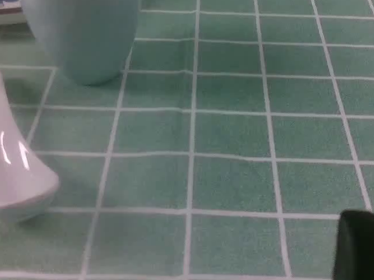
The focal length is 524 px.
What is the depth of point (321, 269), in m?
0.26
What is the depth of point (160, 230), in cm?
26.7
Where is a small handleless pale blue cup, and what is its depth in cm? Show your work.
Location: (81, 16)
Opposite edges: (23, 11), (139, 11)
Span in the image = 139 - 23 = 116 px
True span: about 6.7 cm
Depth = focal length * true span / span in the image = 524 * 6.7 / 116 = 30.3 cm
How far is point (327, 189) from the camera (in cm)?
29.2
